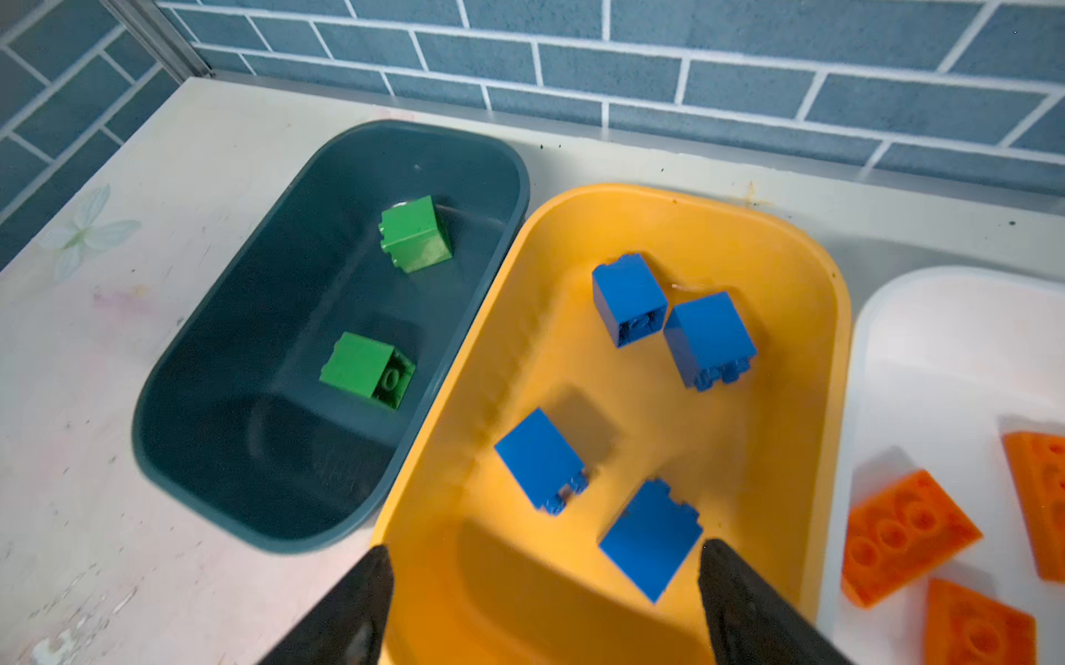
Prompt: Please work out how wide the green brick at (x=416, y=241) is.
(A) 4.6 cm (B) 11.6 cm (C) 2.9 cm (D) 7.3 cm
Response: A

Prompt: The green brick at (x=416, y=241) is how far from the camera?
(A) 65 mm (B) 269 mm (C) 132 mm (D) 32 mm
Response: B

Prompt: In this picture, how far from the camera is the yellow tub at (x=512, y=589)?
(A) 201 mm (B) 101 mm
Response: A

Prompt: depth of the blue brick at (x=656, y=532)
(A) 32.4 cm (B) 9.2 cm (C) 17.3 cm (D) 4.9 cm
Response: C

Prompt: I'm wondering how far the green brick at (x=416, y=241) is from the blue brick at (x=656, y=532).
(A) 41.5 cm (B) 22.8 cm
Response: B

